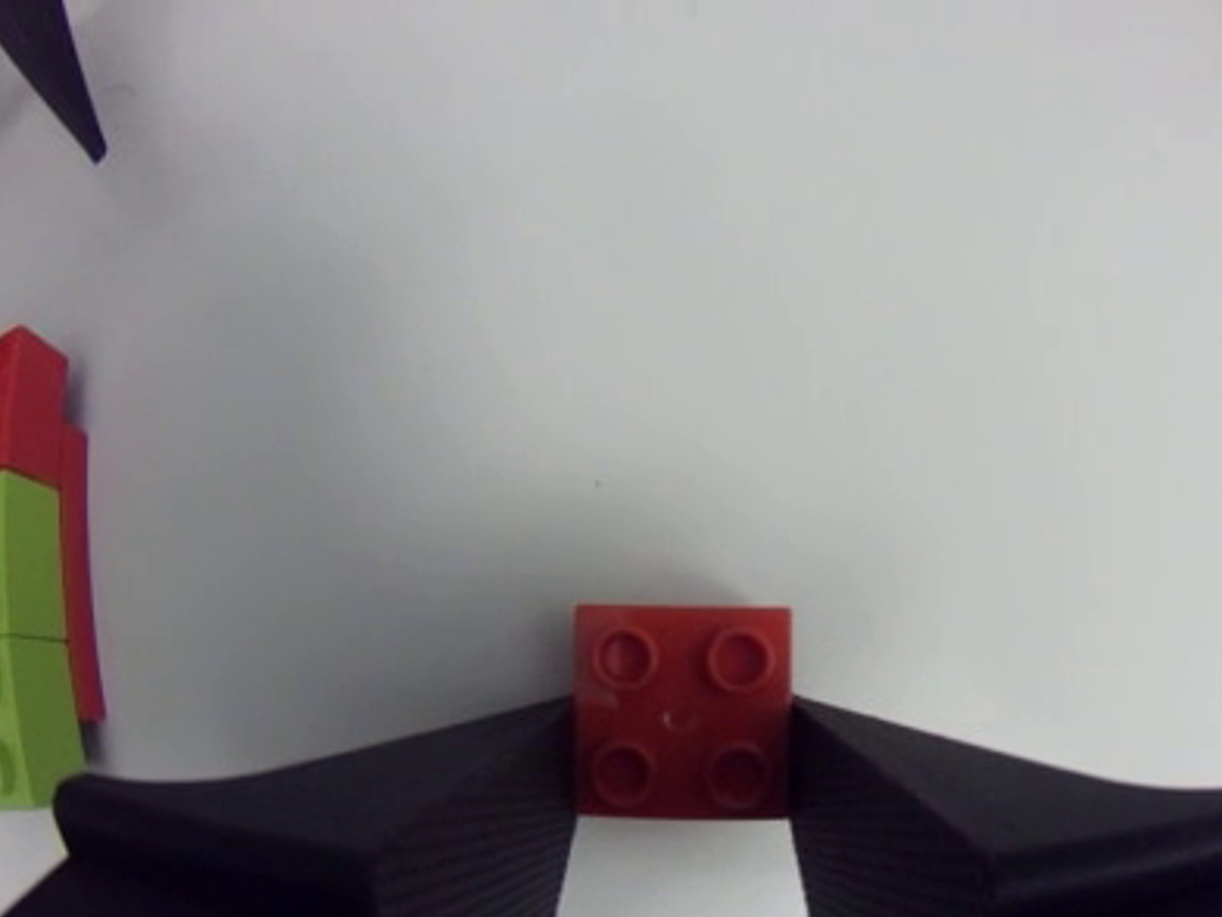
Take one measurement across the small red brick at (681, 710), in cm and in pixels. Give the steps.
True size ≈ 3.2 cm
Edges: (681, 606), (681, 818)
Size in pixels = 818 − 606 = 212 px
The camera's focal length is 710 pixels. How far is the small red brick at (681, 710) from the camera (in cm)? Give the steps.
Distance = focal length × true size / size in pixels = 710 × 3.2 / 212 = 10.7 cm
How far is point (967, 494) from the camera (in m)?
0.13
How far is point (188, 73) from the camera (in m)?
0.14
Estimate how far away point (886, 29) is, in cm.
16.1
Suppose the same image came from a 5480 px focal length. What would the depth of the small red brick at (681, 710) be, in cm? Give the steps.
Distance = focal length × true size / size in pixels = 5480 × 3.2 / 212 = 82.7 cm
